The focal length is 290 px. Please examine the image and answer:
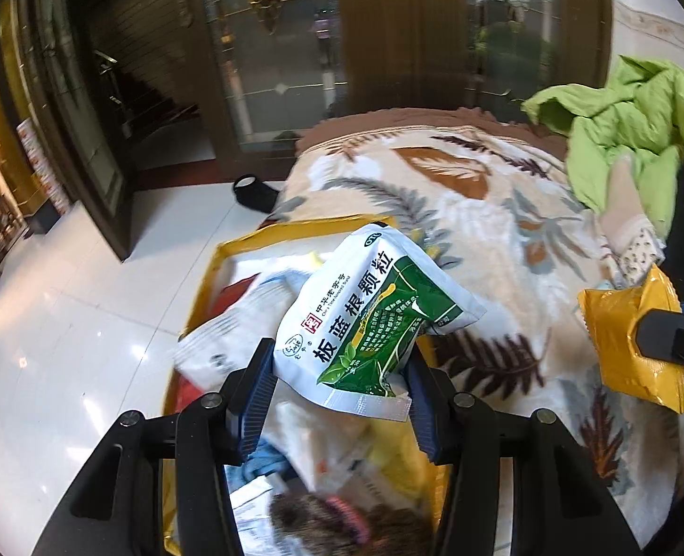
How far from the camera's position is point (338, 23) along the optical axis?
68.9 cm

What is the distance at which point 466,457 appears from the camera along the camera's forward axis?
55mm

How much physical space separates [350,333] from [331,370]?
16 mm

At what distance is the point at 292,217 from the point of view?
355mm

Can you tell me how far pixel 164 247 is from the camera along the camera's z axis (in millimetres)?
1001

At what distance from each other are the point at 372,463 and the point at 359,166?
1.240ft

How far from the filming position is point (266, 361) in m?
0.101

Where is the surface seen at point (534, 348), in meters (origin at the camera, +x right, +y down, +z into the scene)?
(0.176, 0.065, 0.218)

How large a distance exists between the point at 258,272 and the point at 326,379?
8.35 inches

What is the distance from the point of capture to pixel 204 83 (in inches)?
35.49

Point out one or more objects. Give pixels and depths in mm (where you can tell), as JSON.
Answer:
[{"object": "blanket", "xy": [446, 182], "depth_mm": 358}, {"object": "green jacket", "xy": [634, 126]}, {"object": "dark shoe", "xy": [255, 194], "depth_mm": 1018}, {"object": "open yellow bag", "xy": [210, 286], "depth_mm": 265}]

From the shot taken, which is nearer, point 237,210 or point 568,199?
point 568,199

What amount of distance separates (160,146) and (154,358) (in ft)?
6.624

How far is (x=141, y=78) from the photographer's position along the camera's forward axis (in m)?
2.409

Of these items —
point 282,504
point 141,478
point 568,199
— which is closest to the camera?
point 141,478

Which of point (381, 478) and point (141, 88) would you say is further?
point (141, 88)

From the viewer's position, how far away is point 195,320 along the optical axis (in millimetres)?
231

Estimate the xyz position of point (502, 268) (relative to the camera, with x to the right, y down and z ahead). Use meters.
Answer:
(0.167, -0.009, 0.269)
